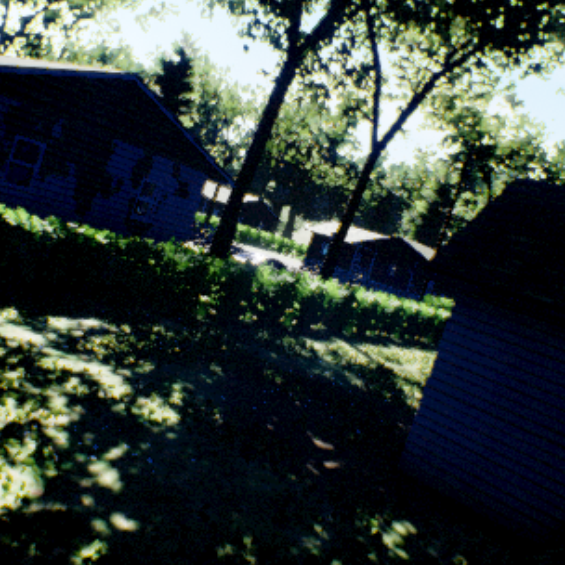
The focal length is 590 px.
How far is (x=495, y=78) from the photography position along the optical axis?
29459 millimetres

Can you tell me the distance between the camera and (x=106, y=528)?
19.2 feet

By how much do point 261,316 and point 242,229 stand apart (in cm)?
5886

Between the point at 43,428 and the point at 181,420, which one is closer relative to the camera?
the point at 43,428

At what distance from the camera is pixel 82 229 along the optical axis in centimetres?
1439

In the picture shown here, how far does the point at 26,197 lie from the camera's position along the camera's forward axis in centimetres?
1828

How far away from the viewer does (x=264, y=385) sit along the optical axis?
42.2 feet

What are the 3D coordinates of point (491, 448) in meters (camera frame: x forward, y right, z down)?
(9.62, 3.25, 2.57)

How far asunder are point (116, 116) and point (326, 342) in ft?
35.0

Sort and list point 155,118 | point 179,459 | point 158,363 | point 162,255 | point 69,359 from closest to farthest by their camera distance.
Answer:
1. point 179,459
2. point 69,359
3. point 158,363
4. point 162,255
5. point 155,118

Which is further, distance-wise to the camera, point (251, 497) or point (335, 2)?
point (335, 2)

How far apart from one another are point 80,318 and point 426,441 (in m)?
7.74

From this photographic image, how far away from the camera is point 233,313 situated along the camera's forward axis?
63.1 feet

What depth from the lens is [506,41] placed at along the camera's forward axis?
23640 mm

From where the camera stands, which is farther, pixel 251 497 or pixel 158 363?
pixel 158 363

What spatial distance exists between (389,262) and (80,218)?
5575cm

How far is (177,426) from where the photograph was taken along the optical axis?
8979 mm

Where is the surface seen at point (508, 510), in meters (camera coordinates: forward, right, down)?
(9.38, 3.39, 3.42)

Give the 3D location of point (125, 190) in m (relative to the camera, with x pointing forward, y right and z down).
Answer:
(21.00, -5.67, -3.33)

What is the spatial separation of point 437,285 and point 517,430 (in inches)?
2386

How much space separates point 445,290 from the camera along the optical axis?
67.8 meters

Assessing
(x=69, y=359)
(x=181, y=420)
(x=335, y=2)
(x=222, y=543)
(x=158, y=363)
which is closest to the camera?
(x=222, y=543)

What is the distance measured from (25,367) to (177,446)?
9.22 feet
